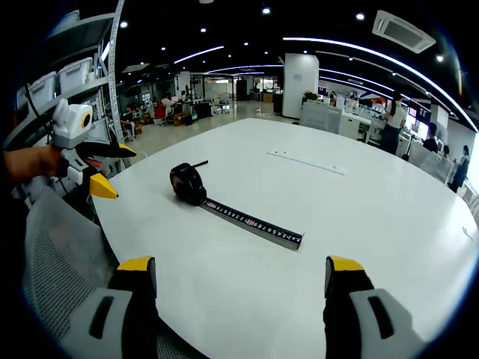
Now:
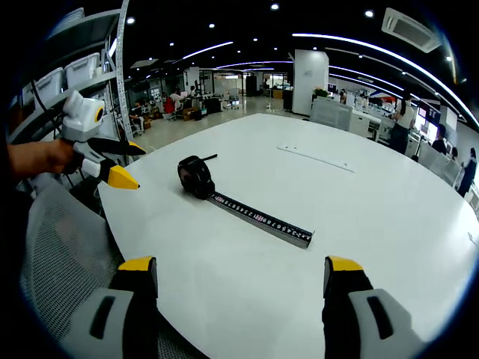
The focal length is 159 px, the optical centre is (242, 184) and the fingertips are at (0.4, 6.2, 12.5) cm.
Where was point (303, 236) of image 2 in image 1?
[294, 239]
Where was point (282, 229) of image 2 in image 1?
[273, 232]
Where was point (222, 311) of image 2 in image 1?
[218, 312]
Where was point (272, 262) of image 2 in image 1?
[264, 264]
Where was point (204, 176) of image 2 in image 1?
[196, 183]
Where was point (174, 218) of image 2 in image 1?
[168, 223]
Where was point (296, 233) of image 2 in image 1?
[287, 236]
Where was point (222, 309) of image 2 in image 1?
[218, 310]
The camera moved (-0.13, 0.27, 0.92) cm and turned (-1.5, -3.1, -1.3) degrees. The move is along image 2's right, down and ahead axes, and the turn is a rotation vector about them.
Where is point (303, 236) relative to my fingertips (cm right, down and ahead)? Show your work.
In image 1: (294, 239)
Lens distortion: small
Corrected for the turn = (294, 239) rotated by (1.5, 3.1, 1.3) degrees = (302, 237)
Disparity in x = 302 - 303 = -1 px, too small to triangulate
Estimated depth ≈ 24.1 cm
Right of the camera ≈ 10.3 cm
Down from the camera ≈ 8.7 cm
Offset = (right, down, depth) - fingertips = (10.3, 8.7, 24.1) - (0.4, 6.2, 12.5) = (9.9, 2.5, 11.6) cm
If I closed now, would that point be between the fingertips? no
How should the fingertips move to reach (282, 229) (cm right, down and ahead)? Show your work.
In image 1: (273, 232)
Lens distortion: small
Corrected for the turn = (273, 232) rotated by (1.5, 3.1, 1.3) degrees = (281, 229)
Disparity in x = 281 - 282 = -1 px, too small to triangulate
Estimated depth ≈ 26.1 cm
Right of the camera ≈ 6.9 cm
Down from the camera ≈ 7.7 cm
Offset = (right, down, depth) - fingertips = (6.9, 7.7, 26.1) - (0.4, 6.2, 12.5) = (6.5, 1.5, 13.6) cm
If I closed now, would that point be between the fingertips? no
